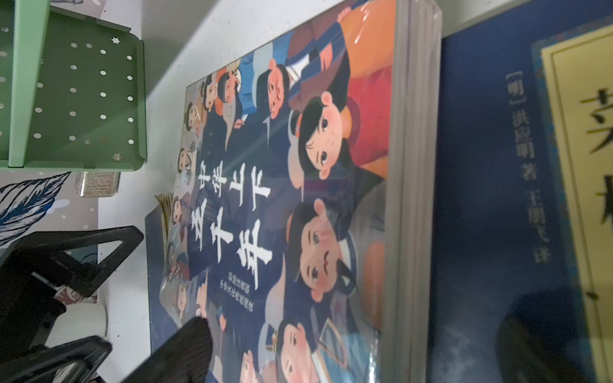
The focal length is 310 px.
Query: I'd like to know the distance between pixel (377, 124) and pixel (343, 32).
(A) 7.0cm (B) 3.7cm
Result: B
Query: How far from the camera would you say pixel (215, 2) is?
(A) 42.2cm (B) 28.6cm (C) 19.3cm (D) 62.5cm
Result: B
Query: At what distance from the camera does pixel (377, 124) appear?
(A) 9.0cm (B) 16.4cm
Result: A
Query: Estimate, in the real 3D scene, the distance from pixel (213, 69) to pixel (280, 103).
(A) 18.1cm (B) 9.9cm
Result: A
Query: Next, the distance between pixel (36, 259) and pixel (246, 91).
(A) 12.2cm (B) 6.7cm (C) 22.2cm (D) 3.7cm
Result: C
